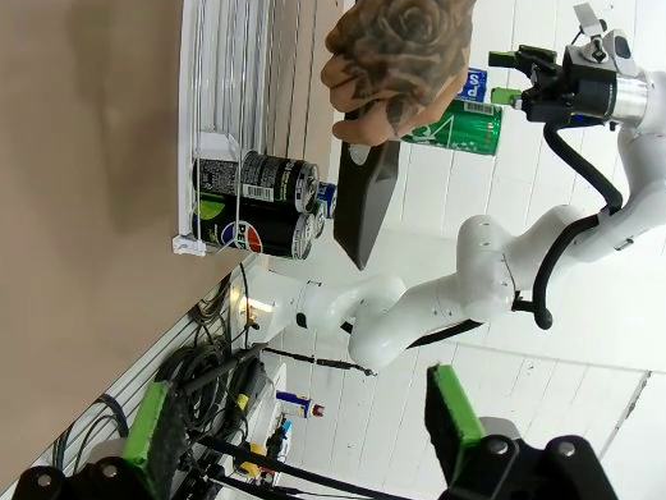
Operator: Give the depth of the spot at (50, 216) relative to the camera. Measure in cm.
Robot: Depth: 31.3 cm.
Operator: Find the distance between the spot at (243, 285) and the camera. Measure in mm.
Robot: The camera is 1073 mm from the spot at (243, 285).
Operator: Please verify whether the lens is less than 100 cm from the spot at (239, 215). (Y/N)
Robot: Y
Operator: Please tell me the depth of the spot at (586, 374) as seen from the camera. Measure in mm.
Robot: Looks like 2226 mm.
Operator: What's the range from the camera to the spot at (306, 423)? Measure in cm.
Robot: It's roughly 274.2 cm from the lens.
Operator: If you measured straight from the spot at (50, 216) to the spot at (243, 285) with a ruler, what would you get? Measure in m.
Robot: They're about 0.768 m apart.
